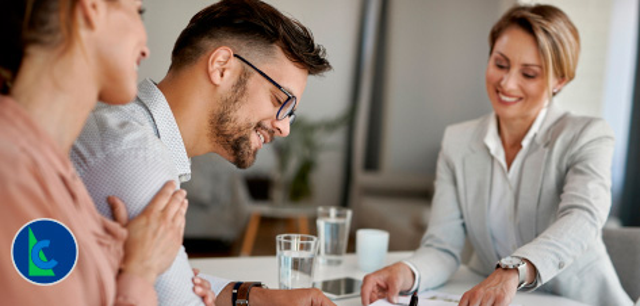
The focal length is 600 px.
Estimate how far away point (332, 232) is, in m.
1.636
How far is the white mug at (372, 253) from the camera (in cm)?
159.0
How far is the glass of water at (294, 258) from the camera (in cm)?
125.7
